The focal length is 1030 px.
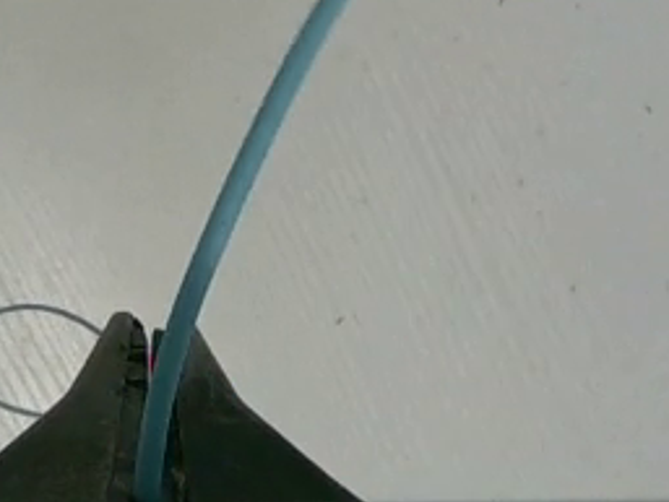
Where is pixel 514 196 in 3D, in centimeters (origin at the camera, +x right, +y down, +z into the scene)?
(6.1, -2.0, 37.4)

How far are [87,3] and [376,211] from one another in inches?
4.66

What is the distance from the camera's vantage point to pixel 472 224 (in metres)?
0.37

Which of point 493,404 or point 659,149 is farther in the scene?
point 659,149

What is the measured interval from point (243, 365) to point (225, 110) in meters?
0.08

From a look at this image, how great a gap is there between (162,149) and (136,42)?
0.114ft

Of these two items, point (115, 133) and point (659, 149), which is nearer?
point (115, 133)

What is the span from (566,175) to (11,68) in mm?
200

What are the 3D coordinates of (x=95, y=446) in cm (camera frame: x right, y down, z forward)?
(-2.2, 1.8, 9.2)

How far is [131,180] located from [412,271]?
0.336 feet

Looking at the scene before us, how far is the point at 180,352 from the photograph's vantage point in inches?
4.80

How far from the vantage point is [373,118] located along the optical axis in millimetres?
350

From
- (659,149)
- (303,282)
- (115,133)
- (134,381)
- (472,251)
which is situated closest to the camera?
(134,381)

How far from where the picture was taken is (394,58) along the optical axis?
0.35 metres

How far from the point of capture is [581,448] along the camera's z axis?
0.39 metres

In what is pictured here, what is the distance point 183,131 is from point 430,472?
14.4cm

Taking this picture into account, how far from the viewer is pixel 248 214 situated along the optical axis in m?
0.33

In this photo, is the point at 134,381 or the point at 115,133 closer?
the point at 134,381

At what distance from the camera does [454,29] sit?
0.36 m

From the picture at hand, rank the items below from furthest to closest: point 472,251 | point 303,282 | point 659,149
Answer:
point 659,149, point 472,251, point 303,282

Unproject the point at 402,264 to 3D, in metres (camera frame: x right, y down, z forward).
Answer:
(0.022, 0.004, 0.356)

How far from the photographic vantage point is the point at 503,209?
0.37m

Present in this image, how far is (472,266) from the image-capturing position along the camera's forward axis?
368 mm
